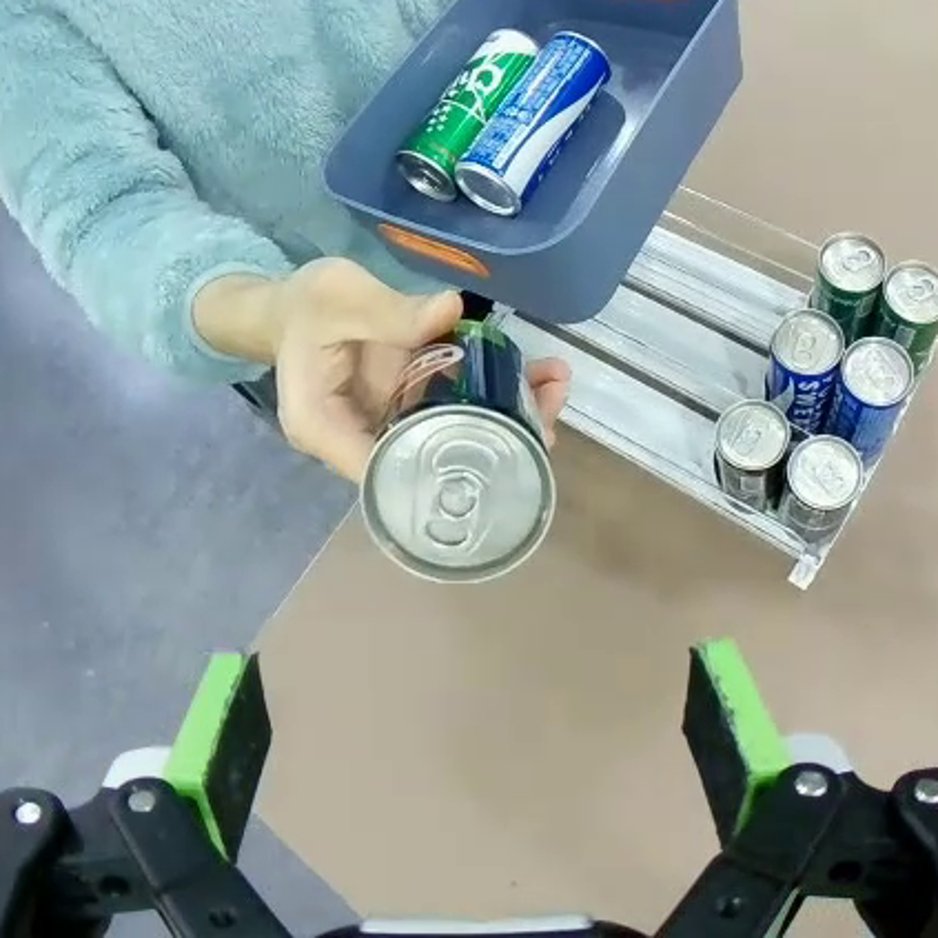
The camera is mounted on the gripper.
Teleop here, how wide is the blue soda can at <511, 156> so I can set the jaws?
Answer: It's about 4.7cm across.
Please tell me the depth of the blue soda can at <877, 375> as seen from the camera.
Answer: 49.6cm or so.
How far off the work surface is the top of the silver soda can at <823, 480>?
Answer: It reaches 12.5cm.
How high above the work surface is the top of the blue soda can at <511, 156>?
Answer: Its top is 27.6cm up.
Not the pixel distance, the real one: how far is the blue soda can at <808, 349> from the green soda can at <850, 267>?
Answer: About 7.6cm, straight-line.
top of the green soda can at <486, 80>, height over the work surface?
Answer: It reaches 26.9cm.
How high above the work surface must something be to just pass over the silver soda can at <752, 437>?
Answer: Its top is 12.5cm up.
